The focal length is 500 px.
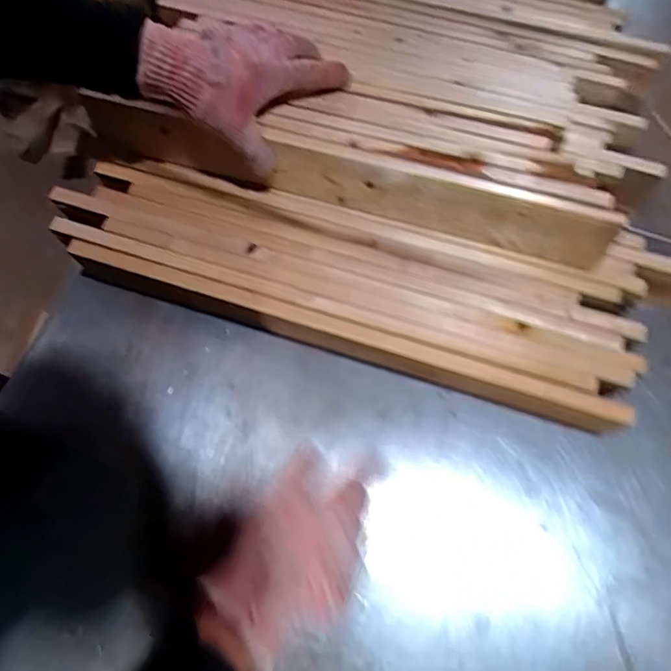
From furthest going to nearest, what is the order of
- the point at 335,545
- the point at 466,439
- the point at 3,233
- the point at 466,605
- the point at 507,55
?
the point at 3,233 > the point at 507,55 > the point at 466,439 > the point at 466,605 > the point at 335,545

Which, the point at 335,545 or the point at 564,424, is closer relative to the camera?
the point at 335,545

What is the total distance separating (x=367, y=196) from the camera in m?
0.469

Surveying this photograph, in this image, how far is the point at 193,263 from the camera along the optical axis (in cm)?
47.2

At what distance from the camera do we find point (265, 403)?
480 mm

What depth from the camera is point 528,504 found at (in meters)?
0.440

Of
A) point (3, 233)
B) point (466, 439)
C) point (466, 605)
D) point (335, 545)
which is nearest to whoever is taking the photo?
point (335, 545)

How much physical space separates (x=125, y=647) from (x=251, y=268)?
0.330m

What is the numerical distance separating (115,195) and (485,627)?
0.515m

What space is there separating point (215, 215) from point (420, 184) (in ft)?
0.658

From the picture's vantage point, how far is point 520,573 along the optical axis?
422 mm

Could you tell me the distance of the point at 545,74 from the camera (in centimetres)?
54.2

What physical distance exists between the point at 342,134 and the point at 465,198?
4.84 inches

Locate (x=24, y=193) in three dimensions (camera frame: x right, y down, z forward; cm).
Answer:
(-102.8, -47.0, 167.2)

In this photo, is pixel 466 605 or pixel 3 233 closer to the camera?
pixel 466 605

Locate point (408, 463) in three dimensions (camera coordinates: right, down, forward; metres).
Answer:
(0.066, 0.116, 0.457)

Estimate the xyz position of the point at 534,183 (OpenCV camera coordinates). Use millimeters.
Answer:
(167, -127, 423)

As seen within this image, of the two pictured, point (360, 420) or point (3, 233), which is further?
point (3, 233)

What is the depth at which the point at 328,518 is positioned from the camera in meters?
0.356

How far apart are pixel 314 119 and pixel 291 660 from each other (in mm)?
458

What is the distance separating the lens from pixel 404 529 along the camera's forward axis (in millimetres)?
441

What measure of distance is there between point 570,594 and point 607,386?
0.567 feet

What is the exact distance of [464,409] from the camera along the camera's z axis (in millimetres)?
476
